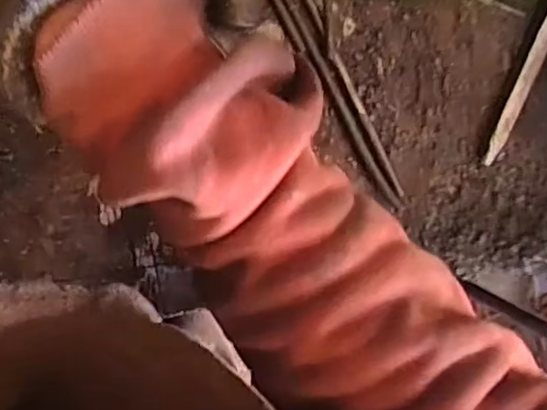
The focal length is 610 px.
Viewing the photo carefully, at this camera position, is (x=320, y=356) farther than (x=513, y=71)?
No

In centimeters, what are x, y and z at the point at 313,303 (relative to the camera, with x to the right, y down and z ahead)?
(1.3, 3.6, 23.0)

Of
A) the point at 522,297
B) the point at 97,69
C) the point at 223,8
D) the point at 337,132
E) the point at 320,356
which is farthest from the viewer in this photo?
the point at 522,297

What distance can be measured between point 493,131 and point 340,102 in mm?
89

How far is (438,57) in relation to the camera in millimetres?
364

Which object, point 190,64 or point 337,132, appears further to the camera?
point 337,132

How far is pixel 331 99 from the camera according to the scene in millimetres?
359

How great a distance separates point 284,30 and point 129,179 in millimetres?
170

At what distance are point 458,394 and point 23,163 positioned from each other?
0.247m

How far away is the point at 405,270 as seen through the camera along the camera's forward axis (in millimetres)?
241

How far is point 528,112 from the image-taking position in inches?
14.63

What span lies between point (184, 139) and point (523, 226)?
9.34 inches

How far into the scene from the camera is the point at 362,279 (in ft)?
0.768

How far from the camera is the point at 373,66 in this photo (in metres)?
0.361

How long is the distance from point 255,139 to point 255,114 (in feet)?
0.044

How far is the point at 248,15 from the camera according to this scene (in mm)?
320

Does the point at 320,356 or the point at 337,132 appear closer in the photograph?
the point at 320,356

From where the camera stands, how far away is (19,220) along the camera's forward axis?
1.112 feet

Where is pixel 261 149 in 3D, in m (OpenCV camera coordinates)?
(-0.005, -0.020, 0.223)

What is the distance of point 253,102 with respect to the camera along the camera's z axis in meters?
0.237

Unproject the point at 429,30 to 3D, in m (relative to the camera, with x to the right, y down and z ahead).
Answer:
(0.085, -0.100, 0.362)

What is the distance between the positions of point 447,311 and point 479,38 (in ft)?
0.611

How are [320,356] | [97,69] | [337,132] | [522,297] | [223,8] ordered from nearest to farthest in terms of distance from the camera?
[97,69] → [320,356] → [223,8] → [337,132] → [522,297]
